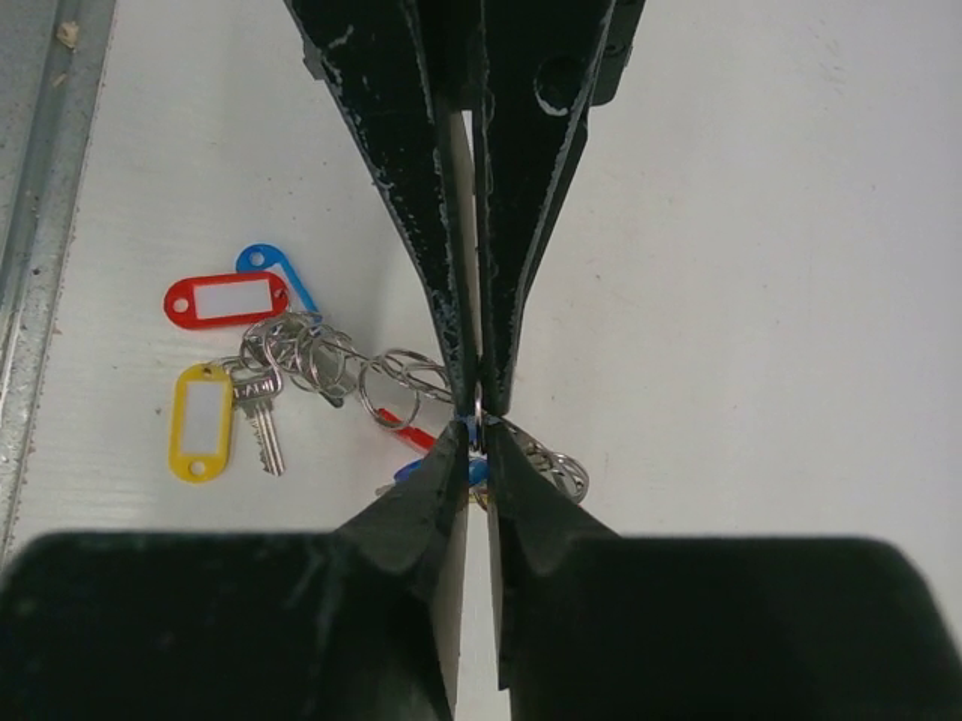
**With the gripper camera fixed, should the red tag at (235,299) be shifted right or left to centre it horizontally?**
Right.

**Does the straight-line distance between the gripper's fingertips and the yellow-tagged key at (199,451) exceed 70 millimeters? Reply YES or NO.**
YES.

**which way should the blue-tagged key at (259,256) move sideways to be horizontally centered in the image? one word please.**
Right.

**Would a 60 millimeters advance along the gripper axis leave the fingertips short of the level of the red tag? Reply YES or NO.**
YES.

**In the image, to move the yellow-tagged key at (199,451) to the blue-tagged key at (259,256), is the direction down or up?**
Up.

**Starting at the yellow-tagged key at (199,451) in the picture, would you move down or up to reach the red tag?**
Up.

